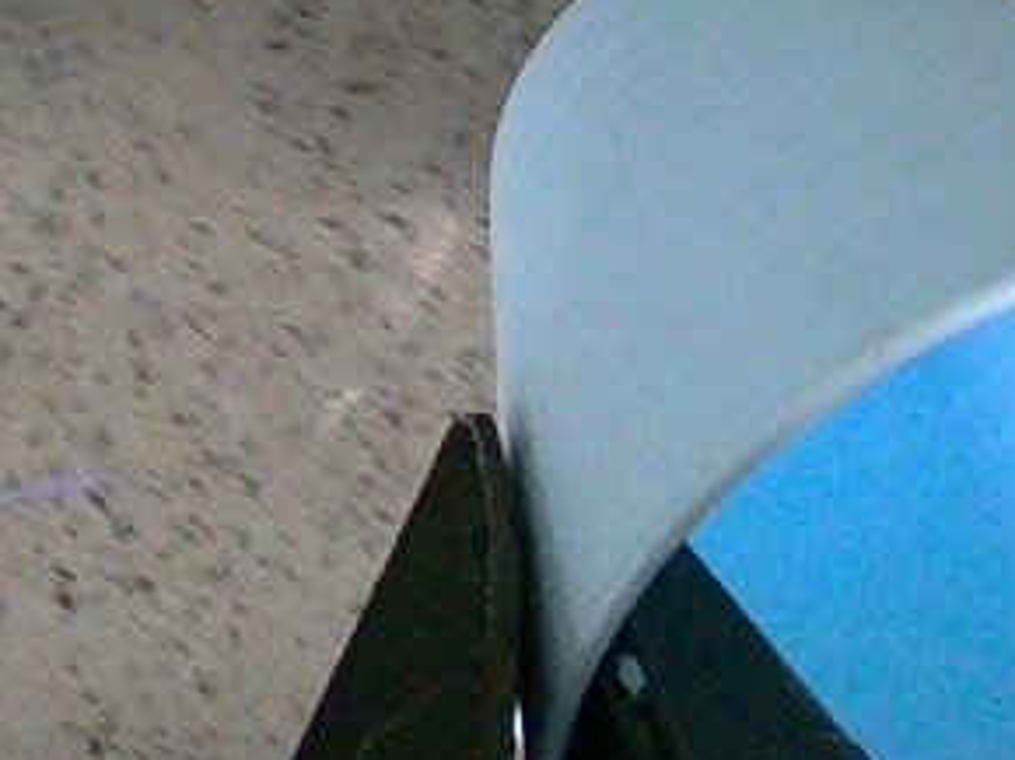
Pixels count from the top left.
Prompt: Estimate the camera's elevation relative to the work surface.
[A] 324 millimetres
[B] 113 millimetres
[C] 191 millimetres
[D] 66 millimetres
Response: [C] 191 millimetres

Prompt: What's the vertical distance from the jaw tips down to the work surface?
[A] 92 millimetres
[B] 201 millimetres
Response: [A] 92 millimetres

